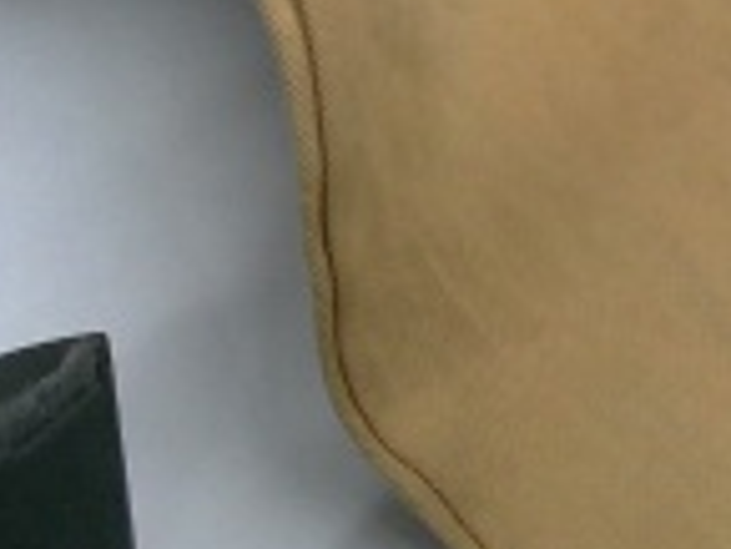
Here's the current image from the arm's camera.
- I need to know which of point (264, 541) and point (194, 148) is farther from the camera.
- Point (194, 148).
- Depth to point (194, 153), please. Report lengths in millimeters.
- About 158 millimetres.
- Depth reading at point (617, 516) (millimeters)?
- About 127 millimetres.
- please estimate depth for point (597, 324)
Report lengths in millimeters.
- About 142 millimetres.
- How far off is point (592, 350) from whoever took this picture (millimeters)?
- About 140 millimetres.
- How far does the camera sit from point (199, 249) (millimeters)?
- About 149 millimetres.
